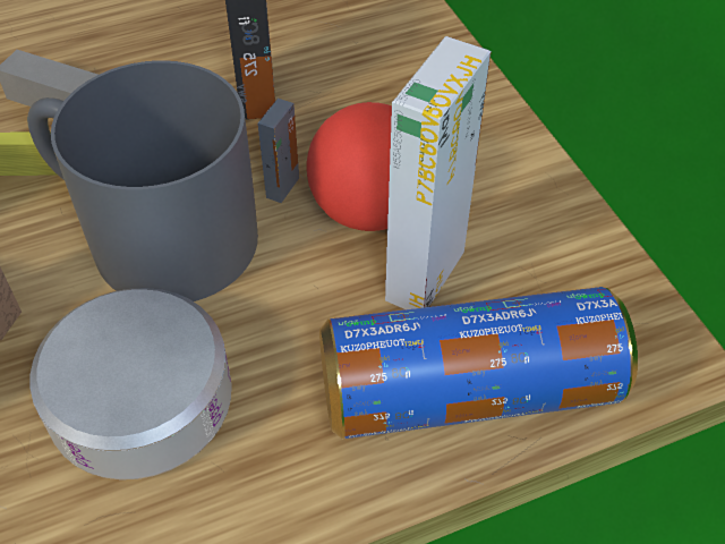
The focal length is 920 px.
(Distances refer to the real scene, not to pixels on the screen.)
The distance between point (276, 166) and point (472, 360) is 16.5 cm.
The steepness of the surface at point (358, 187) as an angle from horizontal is 63°.
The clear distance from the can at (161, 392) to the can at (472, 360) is 4.3 cm.
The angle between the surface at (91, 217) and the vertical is 1°.
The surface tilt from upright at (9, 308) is 0°.
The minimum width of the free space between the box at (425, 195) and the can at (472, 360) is 1.9 cm.
